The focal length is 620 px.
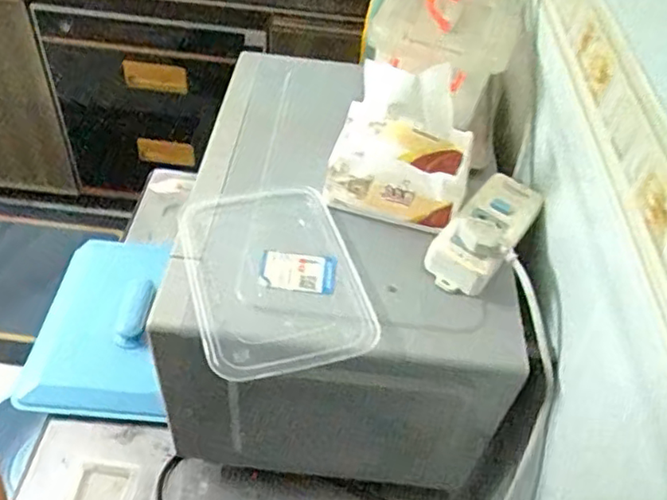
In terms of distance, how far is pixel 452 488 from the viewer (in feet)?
2.253

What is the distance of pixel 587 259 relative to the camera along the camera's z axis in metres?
0.567

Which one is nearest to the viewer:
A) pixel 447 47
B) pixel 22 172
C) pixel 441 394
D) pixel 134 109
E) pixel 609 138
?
pixel 609 138

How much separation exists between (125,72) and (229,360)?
1313mm

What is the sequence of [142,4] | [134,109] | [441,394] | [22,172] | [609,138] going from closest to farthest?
[609,138], [441,394], [142,4], [134,109], [22,172]

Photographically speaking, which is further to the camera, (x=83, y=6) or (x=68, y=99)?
(x=68, y=99)

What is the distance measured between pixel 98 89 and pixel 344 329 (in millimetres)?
1426

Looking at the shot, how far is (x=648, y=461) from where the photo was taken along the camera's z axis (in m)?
0.517

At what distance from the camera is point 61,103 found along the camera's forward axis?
1758mm

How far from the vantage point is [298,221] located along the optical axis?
24.25 inches

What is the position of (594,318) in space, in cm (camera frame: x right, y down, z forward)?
(23.3, 6.1, 55.9)

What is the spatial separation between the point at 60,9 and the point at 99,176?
52.4 centimetres

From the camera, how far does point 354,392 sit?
0.564m

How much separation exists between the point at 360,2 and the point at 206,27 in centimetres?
36.6

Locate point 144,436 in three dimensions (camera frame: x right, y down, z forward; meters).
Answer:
(-0.230, 0.227, 0.760)

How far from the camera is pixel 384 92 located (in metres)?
0.583

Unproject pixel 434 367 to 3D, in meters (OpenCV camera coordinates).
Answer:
(0.085, 0.099, 0.528)

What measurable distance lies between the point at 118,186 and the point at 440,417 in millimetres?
1571

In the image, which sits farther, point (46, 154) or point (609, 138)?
point (46, 154)

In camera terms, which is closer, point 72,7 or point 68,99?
point 72,7

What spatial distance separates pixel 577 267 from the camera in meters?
0.578

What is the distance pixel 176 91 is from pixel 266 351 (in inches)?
49.68

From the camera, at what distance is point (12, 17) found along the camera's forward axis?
158.1 centimetres
